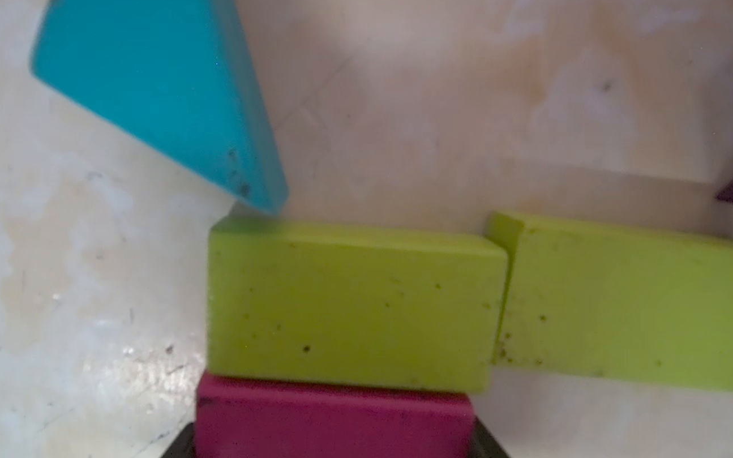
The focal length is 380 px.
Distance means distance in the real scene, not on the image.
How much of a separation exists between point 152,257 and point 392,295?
0.188 ft

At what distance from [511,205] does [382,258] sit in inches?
1.47

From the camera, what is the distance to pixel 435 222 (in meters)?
0.094

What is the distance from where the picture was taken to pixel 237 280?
0.074 meters

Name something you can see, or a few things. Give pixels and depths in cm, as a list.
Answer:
- dark magenta block [331, 448]: 8.4 cm
- lime block [351, 308]: 7.8 cm

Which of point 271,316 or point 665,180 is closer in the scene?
point 271,316

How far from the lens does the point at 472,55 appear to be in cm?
8.8

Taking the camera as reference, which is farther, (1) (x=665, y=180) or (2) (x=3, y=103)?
(1) (x=665, y=180)

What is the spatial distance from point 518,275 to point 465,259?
1.2cm

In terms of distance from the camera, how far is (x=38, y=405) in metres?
0.088

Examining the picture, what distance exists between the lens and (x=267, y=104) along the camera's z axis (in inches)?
3.24

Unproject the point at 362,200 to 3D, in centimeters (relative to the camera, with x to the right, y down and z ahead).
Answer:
(-0.1, -0.6, 9.0)

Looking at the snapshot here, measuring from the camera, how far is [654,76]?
9.5 cm

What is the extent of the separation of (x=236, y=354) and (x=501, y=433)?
74 millimetres

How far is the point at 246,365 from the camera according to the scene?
0.255 feet

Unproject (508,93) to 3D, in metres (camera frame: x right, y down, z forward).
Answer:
(0.031, -0.028, 0.091)

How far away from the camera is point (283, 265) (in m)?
0.075
